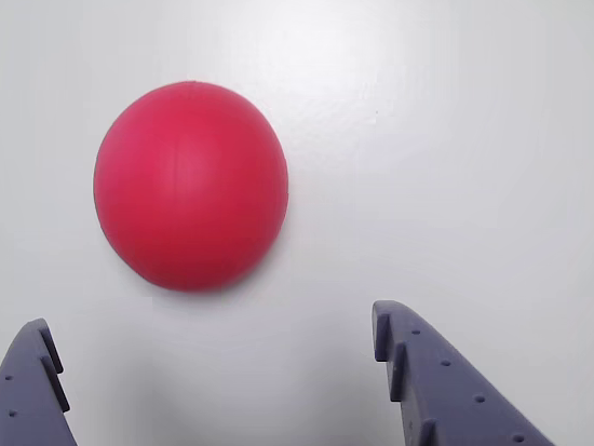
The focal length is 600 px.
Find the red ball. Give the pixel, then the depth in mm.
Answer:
(191, 185), 162 mm

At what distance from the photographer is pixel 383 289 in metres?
0.219

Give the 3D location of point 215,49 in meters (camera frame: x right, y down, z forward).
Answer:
(-0.032, -0.066, 0.218)

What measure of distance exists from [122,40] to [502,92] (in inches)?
6.01

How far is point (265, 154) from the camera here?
6.95 inches

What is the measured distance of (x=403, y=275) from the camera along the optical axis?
0.718 feet

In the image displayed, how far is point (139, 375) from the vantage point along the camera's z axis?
22.5 cm

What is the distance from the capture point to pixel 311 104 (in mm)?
218

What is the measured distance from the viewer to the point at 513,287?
21.7 centimetres

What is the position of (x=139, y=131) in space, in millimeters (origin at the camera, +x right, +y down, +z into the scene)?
(-46, -26, 166)

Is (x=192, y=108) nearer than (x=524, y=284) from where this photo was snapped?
Yes

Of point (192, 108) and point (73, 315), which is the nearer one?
point (192, 108)

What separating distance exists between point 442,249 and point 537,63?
85 mm

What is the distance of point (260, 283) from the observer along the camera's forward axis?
0.221 metres

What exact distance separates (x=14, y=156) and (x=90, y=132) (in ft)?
0.128

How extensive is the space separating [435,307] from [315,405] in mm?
60

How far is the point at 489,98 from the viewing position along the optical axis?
215 mm
